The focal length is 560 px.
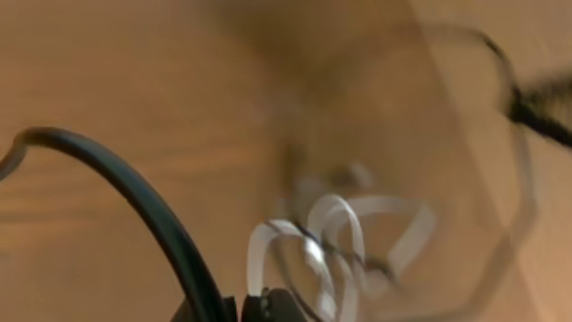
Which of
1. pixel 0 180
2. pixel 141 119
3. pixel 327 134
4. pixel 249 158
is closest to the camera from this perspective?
pixel 0 180

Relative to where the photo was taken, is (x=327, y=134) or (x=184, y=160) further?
(x=327, y=134)

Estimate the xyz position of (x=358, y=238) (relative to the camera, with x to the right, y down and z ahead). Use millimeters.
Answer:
(78, 84, 622)

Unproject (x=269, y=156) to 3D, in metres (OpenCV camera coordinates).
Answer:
(-0.017, -0.005, 0.542)

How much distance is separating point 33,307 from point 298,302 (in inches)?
9.90

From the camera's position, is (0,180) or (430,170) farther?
(430,170)

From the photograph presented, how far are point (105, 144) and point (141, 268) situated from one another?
0.303 feet

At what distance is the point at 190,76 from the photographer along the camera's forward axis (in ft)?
1.608

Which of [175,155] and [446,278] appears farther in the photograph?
[446,278]

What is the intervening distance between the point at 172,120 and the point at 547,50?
2.191 ft

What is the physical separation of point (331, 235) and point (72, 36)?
0.322 m

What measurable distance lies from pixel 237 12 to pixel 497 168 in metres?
0.585

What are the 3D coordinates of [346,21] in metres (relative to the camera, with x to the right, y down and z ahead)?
(0.082, -0.192, 0.763)

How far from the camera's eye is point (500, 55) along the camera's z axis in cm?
91.9

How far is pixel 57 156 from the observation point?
0.364 m

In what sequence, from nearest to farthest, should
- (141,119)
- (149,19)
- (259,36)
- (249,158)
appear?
(141,119) < (149,19) < (249,158) < (259,36)

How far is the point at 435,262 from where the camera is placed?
2.447 ft

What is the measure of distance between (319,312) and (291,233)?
7.6 centimetres

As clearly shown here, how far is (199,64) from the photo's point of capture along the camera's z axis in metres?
0.503

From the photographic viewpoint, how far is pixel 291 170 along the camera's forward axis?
56.5cm

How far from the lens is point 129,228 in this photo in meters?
0.394

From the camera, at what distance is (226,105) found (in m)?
0.516

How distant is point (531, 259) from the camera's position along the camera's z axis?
0.969 m
